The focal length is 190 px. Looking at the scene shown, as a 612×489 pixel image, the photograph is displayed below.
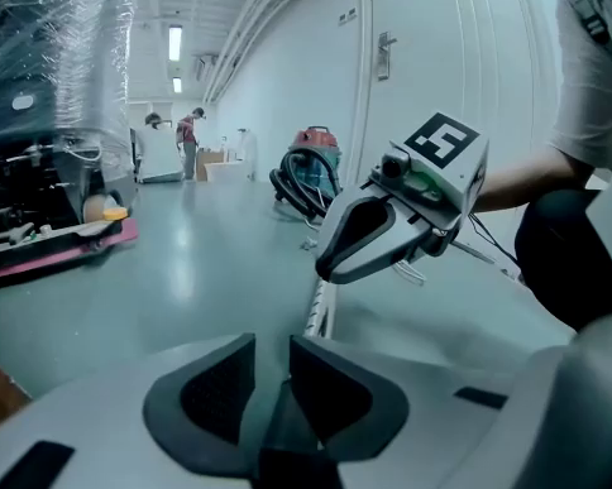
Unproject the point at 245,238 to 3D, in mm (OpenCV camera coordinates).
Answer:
(-183, -20, 562)

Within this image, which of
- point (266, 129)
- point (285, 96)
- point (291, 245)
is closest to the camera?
point (291, 245)

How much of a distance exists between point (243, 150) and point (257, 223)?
2803 mm

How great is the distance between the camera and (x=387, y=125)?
3.337 feet

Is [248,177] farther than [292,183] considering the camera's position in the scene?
Yes

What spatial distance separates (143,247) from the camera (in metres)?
0.398

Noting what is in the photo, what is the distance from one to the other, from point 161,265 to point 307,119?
181.0 cm

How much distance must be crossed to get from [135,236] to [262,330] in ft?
1.346

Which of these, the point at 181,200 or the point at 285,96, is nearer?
the point at 181,200

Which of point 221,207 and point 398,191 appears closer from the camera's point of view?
point 398,191

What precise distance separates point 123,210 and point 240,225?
385 mm

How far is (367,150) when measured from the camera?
3.850 ft

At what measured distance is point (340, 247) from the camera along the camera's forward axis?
18.3 centimetres

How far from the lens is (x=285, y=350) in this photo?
0.243 meters

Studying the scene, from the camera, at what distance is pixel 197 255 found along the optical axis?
0.418 meters

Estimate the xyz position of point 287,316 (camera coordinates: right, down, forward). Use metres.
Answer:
(-0.028, 0.120, 0.304)

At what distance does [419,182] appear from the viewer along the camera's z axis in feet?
0.548

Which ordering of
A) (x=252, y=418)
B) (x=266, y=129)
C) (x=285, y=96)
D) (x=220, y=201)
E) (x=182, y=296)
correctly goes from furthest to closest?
(x=266, y=129), (x=285, y=96), (x=220, y=201), (x=182, y=296), (x=252, y=418)

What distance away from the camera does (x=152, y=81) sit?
119.84 inches

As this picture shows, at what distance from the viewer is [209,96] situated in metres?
3.954

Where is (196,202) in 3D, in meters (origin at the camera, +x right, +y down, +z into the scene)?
(-0.561, -0.220, 0.869)

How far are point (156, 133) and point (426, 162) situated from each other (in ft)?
6.975

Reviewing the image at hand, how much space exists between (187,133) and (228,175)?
1.350 meters
